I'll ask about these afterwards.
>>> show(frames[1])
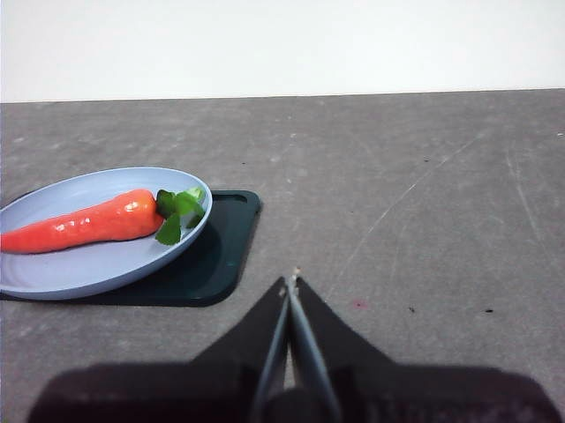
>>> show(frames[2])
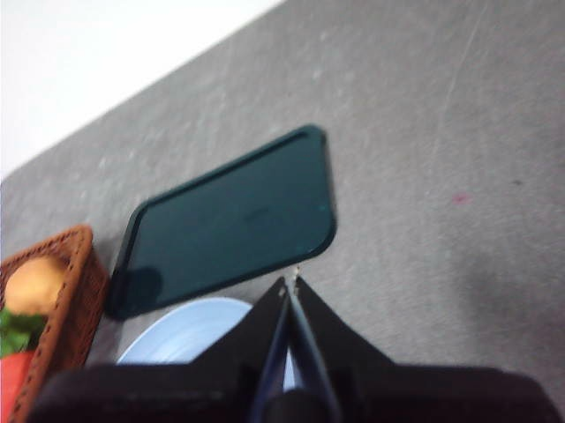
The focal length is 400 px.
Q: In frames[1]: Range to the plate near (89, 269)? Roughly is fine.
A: 0.33 m
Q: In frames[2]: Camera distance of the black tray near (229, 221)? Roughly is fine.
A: 0.40 m
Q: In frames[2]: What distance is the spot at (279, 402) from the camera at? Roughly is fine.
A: 0.07 m
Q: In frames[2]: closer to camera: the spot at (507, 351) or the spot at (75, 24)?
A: The spot at (507, 351)
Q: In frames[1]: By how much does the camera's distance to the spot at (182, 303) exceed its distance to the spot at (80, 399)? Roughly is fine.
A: 0.25 m
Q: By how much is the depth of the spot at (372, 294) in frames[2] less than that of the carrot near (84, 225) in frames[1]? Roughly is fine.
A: 0.06 m
